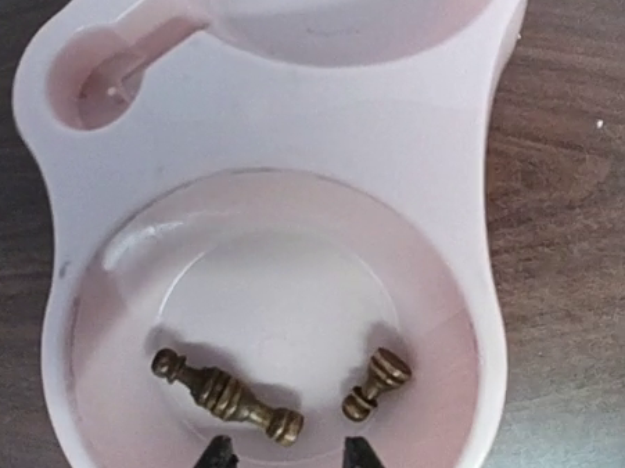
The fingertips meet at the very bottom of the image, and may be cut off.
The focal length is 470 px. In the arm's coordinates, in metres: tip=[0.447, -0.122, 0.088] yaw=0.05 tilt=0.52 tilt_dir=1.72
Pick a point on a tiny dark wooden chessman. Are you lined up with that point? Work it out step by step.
Tiny dark wooden chessman: pixel (215, 389)
Where the gripper would land: (301, 378)
Gap right in the picture ≈ -0.031 m
Gap up in the picture ≈ -0.003 m
Picture right, in the arm's axes = (cos(yaw), sin(yaw)) = (cos(0.05), sin(0.05)) = (0.999, 0.050)
Picture up, in the arm's axes = (-sin(yaw), cos(yaw)) = (-0.050, 0.999)
Move = gap right * picture right + gap up * picture up = -0.031 * (0.999, 0.050) + (-0.003) * (-0.050, 0.999) = (-0.031, -0.005) m
Target = tip + move = (0.447, -0.122) + (-0.031, -0.005) = (0.416, -0.127) m
Distance to move = sqrt((-0.031)^2 + (-0.005)^2) = 0.031 m
Lined up (within 0.02 m)? 0.031 >= 0.02, so no
